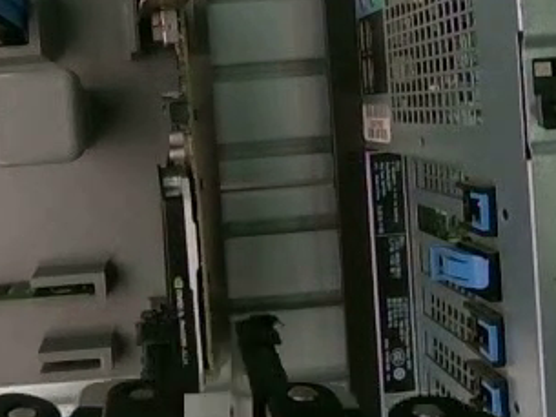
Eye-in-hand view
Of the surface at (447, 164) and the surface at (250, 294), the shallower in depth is the surface at (447, 164).
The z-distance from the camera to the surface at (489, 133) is 9.0 inches.
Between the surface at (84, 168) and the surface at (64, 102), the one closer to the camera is the surface at (64, 102).
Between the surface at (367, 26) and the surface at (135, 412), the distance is 10.5 inches.
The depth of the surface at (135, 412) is 4.0 inches.
